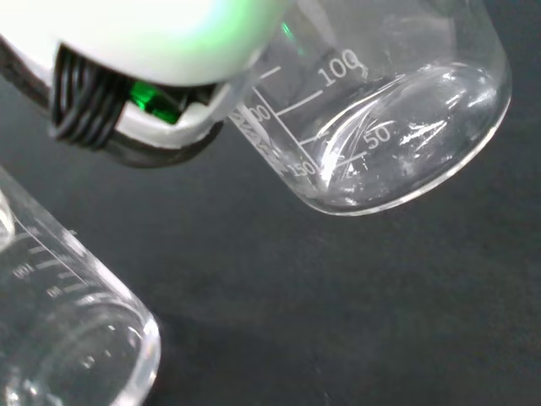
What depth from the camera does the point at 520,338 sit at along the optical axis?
161mm

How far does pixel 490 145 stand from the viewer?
0.714 feet

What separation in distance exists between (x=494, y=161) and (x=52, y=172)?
247mm

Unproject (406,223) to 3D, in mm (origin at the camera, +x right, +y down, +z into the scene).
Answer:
(53, 8, 204)

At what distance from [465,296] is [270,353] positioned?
7.0 centimetres

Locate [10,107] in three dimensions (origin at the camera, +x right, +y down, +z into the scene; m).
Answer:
(-0.201, -0.074, 0.399)

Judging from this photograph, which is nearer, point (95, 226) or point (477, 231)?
point (477, 231)

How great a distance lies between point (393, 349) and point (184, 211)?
125mm

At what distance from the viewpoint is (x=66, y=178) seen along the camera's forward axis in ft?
1.007

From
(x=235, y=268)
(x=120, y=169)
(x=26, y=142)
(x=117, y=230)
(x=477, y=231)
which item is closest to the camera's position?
(x=477, y=231)

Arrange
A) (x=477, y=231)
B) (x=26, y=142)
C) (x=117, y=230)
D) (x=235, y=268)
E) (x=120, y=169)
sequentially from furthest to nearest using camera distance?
(x=26, y=142) > (x=120, y=169) > (x=117, y=230) > (x=235, y=268) > (x=477, y=231)

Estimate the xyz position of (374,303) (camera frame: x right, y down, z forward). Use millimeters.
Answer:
(36, 36, 185)

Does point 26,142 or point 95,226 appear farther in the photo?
point 26,142

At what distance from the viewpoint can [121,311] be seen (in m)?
0.213

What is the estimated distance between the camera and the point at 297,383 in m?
0.175

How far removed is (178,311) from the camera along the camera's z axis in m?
0.212

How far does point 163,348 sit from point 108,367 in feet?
0.074

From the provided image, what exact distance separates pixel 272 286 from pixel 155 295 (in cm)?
5.4

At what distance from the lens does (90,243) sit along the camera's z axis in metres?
0.261

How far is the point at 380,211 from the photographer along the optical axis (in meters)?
0.213

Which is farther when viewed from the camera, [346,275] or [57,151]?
[57,151]

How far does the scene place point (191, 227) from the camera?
9.59 inches

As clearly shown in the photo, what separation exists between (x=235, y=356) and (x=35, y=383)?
0.278 ft
